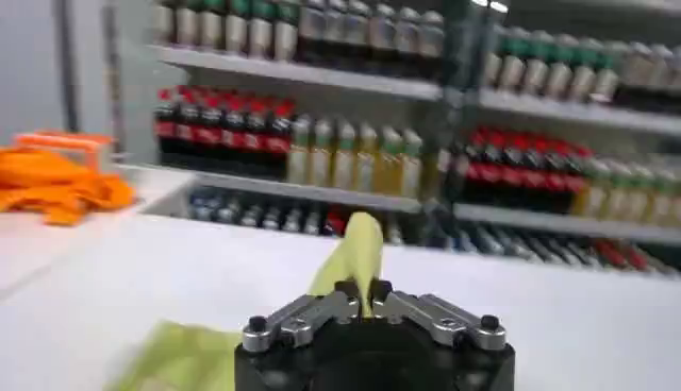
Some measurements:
Q: Tell me the distance from the camera to the point at column 582, row 109. I need it in cm. Answer in JSON.
A: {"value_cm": 107.4}
Q: Tell me the distance from the camera to the point at column 514, row 253. I need it in cm. Answer in JSON.
A: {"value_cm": 119.7}
Q: Tell me the distance from the camera to the point at column 408, row 278. I need it in cm. Answer in JSON.
A: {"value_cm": 52.7}
Q: Tell me the distance from the camera to the point at column 51, row 126. I need it in cm. Answer in JSON.
A: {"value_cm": 170.1}
Q: Tell me the distance from the camera to the point at column 366, row 193. I need it in cm. Answer in JSON.
A: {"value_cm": 112.0}
Q: Tell me the distance from the camera to the point at column 626, row 54. I need it in cm. Answer in JSON.
A: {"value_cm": 107.3}
Q: how far apart the point at column 514, row 253 and the point at column 51, row 126
I need it in cm. Answer in JSON.
A: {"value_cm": 213.9}
